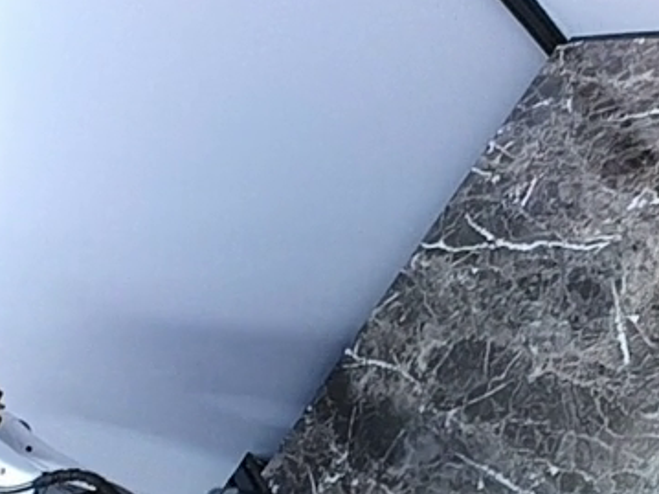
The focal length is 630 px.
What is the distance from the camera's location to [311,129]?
75.2 centimetres

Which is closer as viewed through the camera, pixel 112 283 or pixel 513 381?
pixel 513 381

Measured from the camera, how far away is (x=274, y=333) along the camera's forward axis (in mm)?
767

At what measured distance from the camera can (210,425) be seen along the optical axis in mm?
753

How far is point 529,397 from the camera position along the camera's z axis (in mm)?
504

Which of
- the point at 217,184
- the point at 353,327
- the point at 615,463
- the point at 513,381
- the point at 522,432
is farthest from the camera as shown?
the point at 353,327

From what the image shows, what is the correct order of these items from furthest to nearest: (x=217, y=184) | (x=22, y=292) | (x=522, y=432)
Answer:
1. (x=217, y=184)
2. (x=22, y=292)
3. (x=522, y=432)

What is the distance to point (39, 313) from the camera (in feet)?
2.15

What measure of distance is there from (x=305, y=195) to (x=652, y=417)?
1.585 ft

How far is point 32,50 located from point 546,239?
1.896 feet

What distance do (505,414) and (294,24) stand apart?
0.50m

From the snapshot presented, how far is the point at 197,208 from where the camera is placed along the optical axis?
713 millimetres

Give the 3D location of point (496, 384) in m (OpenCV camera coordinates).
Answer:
(0.150, 0.124, 0.543)

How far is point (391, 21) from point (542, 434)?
54.4 cm

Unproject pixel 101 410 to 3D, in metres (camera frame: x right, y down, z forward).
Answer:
(-0.273, 0.187, 0.698)

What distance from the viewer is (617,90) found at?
2.141 feet

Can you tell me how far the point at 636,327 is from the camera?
458 millimetres

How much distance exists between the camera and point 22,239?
63.9 cm

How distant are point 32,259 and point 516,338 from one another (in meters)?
0.52

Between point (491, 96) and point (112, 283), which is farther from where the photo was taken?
point (491, 96)

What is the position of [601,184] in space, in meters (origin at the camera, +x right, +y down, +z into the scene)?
(0.269, -0.066, 0.585)

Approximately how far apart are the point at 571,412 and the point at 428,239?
35.0cm

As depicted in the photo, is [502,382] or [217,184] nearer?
[502,382]
